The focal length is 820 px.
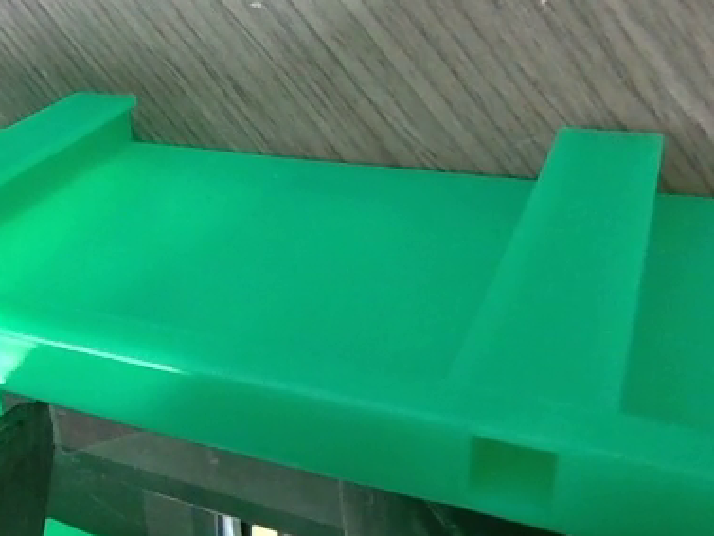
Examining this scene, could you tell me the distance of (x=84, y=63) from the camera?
15.8cm

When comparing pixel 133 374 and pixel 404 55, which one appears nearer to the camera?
pixel 133 374

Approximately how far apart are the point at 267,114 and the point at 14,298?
7.1cm

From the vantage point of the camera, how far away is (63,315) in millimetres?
89

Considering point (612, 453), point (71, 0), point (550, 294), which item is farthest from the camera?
point (71, 0)

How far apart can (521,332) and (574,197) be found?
32 millimetres

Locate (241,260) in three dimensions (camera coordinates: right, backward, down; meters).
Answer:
(-0.017, -0.115, -0.001)

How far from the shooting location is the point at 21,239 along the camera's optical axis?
0.12m

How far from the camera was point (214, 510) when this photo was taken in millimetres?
171

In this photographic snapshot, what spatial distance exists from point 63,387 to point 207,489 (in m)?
0.09

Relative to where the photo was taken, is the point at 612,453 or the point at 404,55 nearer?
the point at 612,453

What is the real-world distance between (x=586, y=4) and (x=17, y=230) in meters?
0.09

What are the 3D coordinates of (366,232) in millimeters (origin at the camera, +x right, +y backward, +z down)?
(1, -124, -5)

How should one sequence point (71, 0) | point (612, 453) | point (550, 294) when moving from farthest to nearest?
1. point (71, 0)
2. point (550, 294)
3. point (612, 453)

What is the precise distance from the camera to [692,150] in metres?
0.13

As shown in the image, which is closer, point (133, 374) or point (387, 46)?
point (133, 374)

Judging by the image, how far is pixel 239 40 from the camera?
0.15 metres

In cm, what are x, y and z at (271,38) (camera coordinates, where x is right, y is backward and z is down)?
(-1.5, -14.4, -3.9)

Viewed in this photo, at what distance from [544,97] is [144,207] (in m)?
0.06

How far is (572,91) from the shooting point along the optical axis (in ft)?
0.44

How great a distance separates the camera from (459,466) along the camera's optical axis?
79mm

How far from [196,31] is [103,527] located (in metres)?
0.12

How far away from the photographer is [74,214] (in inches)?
4.95
